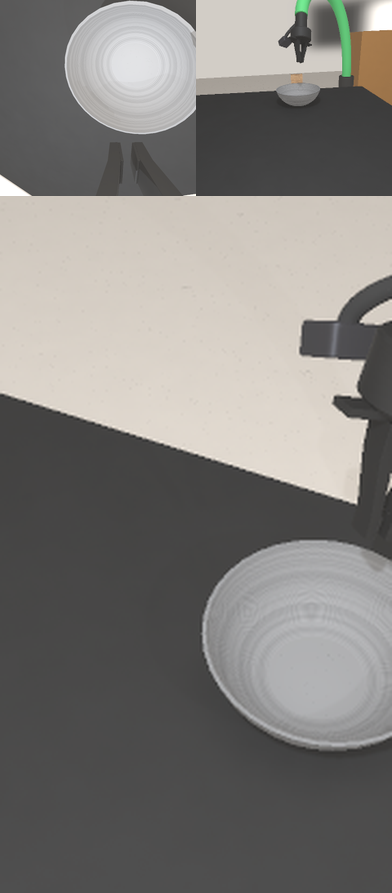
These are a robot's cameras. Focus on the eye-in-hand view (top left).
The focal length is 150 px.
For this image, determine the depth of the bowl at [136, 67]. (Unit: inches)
9.2 in
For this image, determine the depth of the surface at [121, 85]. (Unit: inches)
10.2 in
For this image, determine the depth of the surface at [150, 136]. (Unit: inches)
12.1 in
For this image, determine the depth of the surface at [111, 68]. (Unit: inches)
9.8 in
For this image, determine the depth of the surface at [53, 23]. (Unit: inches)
9.8 in
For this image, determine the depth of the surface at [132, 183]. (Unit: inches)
16.9 in
